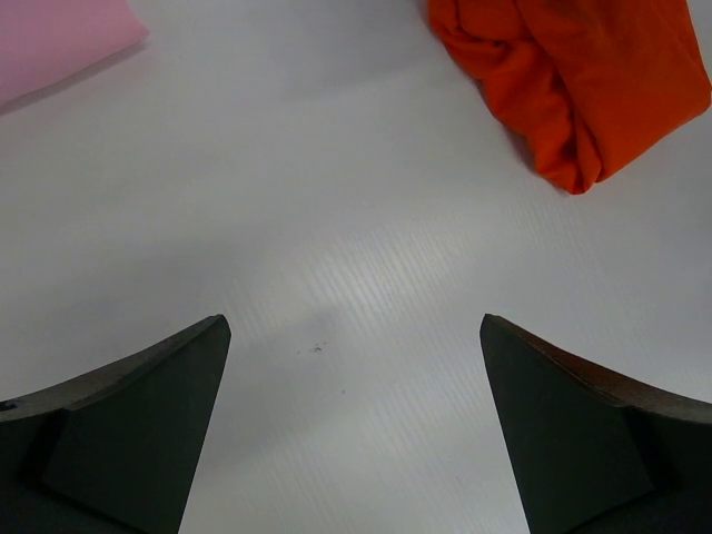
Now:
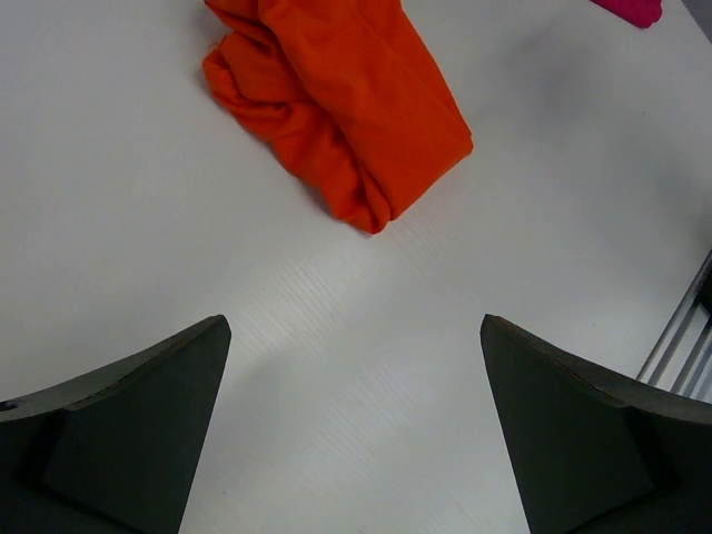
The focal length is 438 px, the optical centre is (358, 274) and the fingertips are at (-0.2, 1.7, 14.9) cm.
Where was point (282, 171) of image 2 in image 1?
[487, 114]
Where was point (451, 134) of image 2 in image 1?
[688, 87]
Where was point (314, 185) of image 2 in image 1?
[520, 133]
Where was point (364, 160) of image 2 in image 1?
[581, 110]
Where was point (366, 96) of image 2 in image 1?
[599, 39]
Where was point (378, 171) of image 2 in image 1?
[595, 124]
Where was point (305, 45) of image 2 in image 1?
out of view
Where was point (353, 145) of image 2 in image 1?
[571, 91]
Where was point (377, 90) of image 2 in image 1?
[613, 33]
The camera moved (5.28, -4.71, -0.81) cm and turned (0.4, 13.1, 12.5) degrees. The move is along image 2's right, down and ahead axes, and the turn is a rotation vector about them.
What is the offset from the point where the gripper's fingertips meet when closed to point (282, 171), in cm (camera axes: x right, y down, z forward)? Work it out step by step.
In image 1: (487, 114)
Lens distortion: small
Corrected for the turn = (487, 114) rotated by (-0.4, -13.1, -12.5) degrees = (348, 110)
Disparity in x = 348 - 282 = 66 px
Pixels from centre = 348 - 358 = -10 px
Depth = (focal length × move right - pixels from centre × move ahead) / disparity = (438 × 5.28 - (-10) × (-0.81)) / 66 = (2312.64 - 8.1) / 66 = 2304.54 / 66 = 34.9 cm
Right of the camera = (x - centre x) × depth / focal length = (282 - 358) × 34.9 / 438 = -6.1 cm
Down from the camera = (y - centre y) × depth / focal length = (171 - 274) × 34.9 / 438 = -8.2 cm
From the fingertips = (right, down, depth) - fingertips = (-6.1, -8.2, 34.9) - (-0.2, 1.7, 14.9) = (-5.9, -9.9, 20.0) cm
If I closed now, would that point be between the fingertips? no
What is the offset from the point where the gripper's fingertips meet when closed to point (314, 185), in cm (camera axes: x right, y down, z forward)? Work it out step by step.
In image 1: (520, 133)
Lens distortion: small
Corrected for the turn = (520, 133) rotated by (-0.4, -13.1, -12.5) degrees = (382, 123)
Disparity in x = 382 - 314 = 68 px
Pixels from centre = 382 - 358 = 24 px
Depth = (focal length × move right - pixels from centre × move ahead) / disparity = (438 × 5.28 - 24 × (-0.81)) / 68 = (2312.64 - (-19.44)) / 68 = 2332.08 / 68 = 34.3 cm
Right of the camera = (x - centre x) × depth / focal length = (314 - 358) × 34.3 / 438 = -3.4 cm
Down from the camera = (y - centre y) × depth / focal length = (185 - 274) × 34.3 / 438 = -7.0 cm
From the fingertips = (right, down, depth) - fingertips = (-3.4, -7.0, 34.3) - (-0.2, 1.7, 14.9) = (-3.2, -8.7, 19.4) cm
If I closed now, would that point be between the fingertips? no
